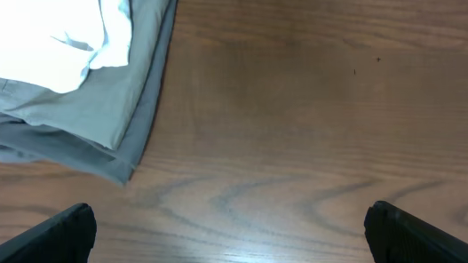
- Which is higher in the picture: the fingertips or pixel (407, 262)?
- The fingertips
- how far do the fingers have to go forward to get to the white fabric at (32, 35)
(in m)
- Approximately 0.251 m
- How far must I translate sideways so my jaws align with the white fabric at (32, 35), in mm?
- Left by 219 mm
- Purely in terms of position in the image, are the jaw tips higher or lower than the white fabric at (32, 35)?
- Lower
